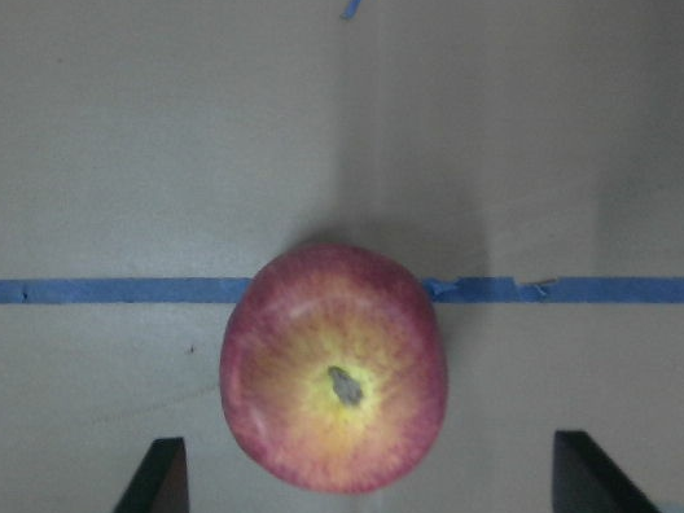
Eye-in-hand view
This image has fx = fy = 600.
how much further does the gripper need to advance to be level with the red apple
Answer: about 0.012 m
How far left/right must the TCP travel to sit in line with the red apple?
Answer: 0.008 m left
